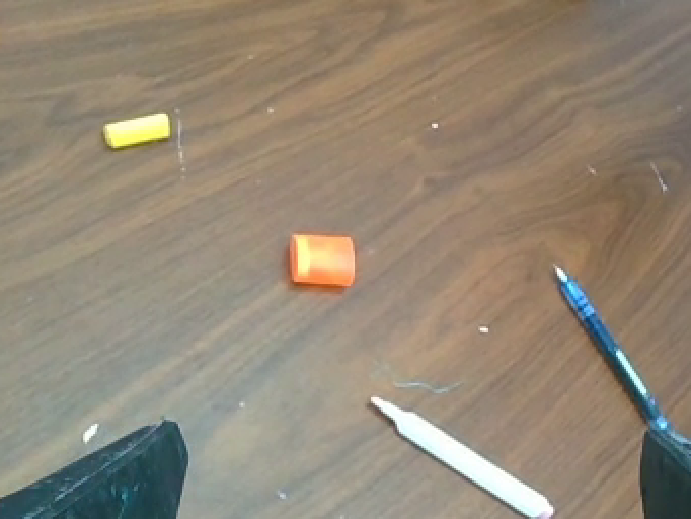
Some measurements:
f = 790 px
With y measured downward from the top of the image, whose center has the lower y number, the dark blue pen at (576, 299) or the white pen at (424, 434)? Answer: the dark blue pen
Suppose the orange pen cap at (321, 258) stays put and the dark blue pen at (576, 299) is blown away from it. Would the dark blue pen at (576, 299) drift to the right in the photo? Answer: yes
When shrinking the frame from the right edge only, which survives the crop longest, the white pen at (424, 434) or the dark blue pen at (576, 299)? Answer: the white pen
